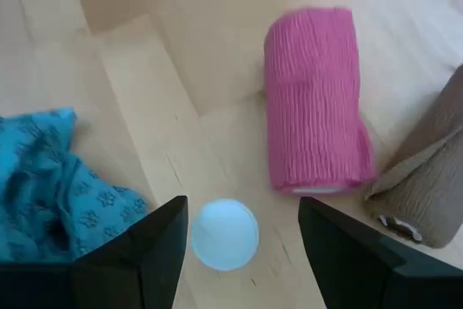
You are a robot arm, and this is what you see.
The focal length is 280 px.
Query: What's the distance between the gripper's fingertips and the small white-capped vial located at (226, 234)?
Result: About 12 mm.
